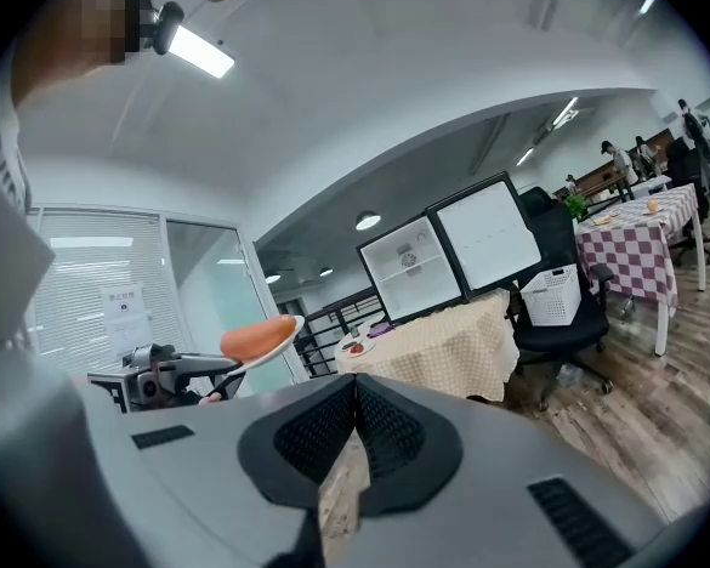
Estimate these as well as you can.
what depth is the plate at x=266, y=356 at around 0.205 metres
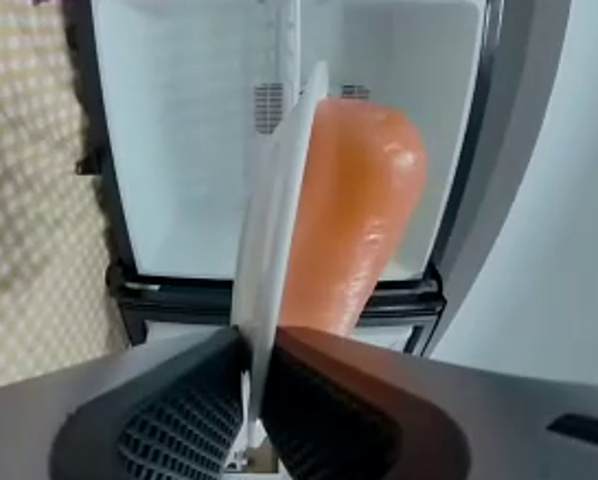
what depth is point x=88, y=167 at around 0.319 metres
